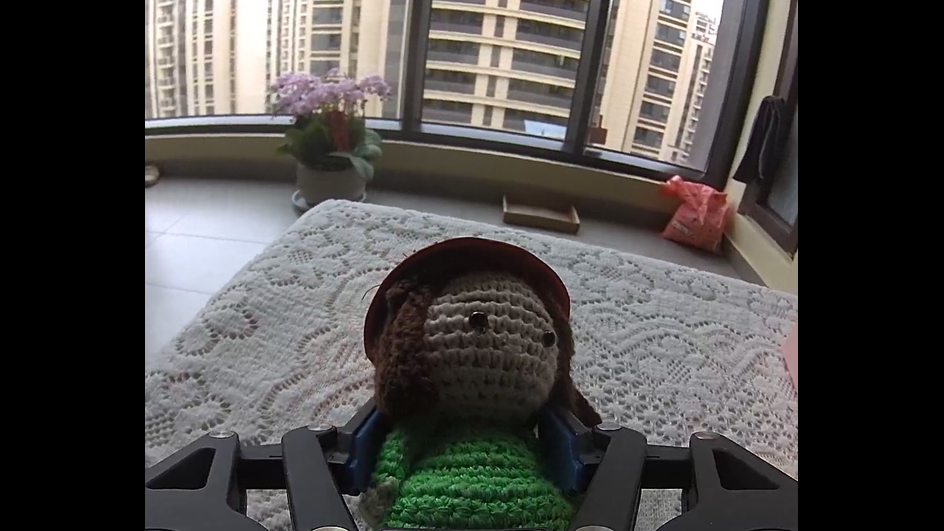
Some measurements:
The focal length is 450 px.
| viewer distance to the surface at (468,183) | 182 centimetres |
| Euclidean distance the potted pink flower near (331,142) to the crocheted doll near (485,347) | 150 centimetres |
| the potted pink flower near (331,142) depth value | 146 centimetres |
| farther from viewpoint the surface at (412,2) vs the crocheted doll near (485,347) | The surface at (412,2) |
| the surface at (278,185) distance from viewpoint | 173 centimetres |
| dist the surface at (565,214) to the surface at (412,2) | 104 centimetres |
